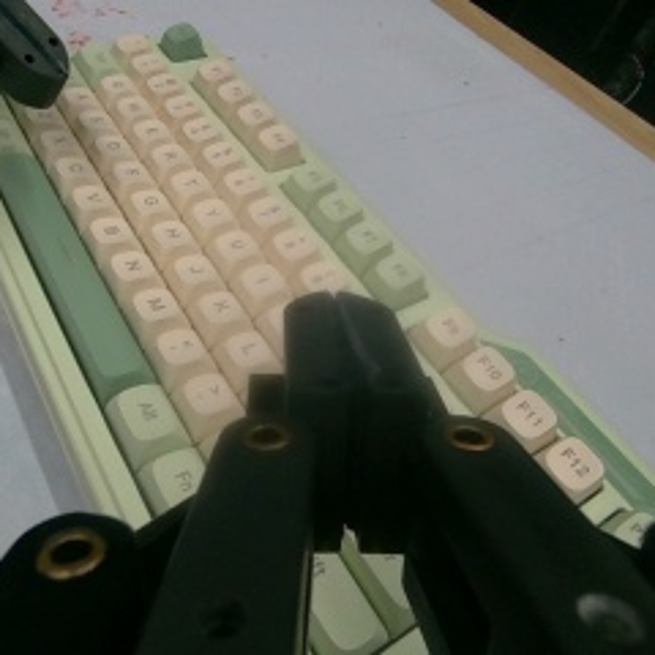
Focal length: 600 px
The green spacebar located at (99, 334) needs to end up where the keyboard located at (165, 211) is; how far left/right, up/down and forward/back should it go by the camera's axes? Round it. Right: 1 centimetre, up: 5 centimetres, forward: 4 centimetres.
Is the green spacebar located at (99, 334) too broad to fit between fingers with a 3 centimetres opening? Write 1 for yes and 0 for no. 0
